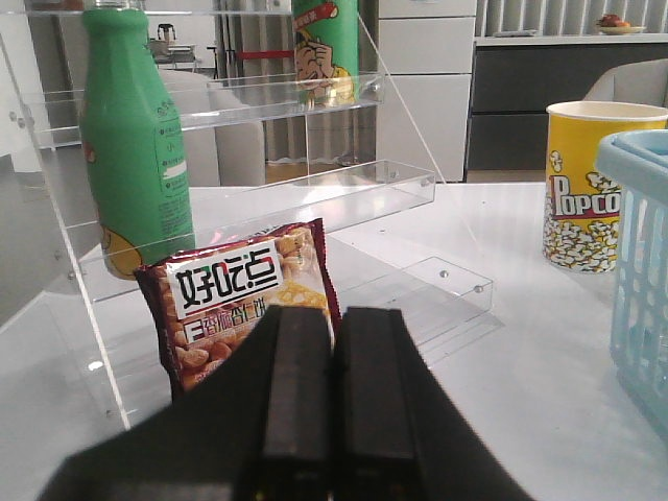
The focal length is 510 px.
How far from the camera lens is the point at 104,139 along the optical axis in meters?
0.334

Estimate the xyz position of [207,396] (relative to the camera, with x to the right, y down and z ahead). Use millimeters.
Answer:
(-20, 26, 79)

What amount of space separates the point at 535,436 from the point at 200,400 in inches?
13.36

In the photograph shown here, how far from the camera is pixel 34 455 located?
1.139ft

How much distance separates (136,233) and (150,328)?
174mm

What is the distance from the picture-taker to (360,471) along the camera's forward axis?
69 millimetres

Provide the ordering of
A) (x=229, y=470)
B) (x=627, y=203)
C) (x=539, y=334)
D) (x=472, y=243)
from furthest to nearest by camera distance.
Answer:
1. (x=472, y=243)
2. (x=539, y=334)
3. (x=627, y=203)
4. (x=229, y=470)

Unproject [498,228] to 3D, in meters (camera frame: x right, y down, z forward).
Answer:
(0.231, 0.001, 0.724)

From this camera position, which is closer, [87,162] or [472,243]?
[87,162]

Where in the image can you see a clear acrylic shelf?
[314,198]

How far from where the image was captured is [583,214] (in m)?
0.559

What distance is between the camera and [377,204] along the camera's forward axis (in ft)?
1.611

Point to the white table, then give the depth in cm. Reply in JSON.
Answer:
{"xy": [522, 365], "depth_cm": 42.8}

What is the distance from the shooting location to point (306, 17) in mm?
494

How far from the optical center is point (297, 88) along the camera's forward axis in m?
0.475

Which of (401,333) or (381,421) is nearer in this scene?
(381,421)

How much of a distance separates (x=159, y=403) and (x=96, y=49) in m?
0.255

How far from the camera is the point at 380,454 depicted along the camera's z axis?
69 millimetres

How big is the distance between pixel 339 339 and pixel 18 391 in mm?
414
